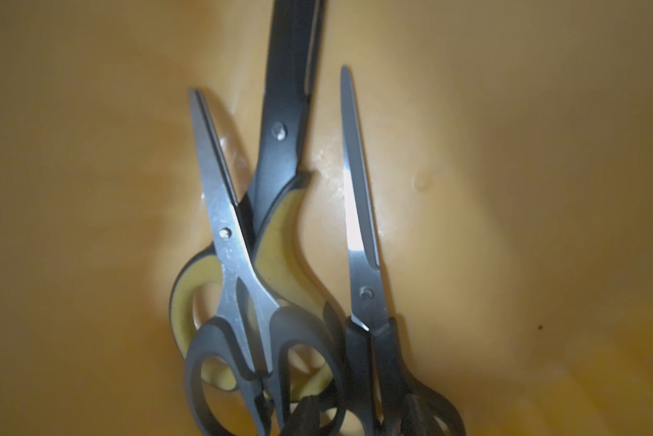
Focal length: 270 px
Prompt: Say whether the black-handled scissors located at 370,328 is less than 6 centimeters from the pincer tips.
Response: Yep

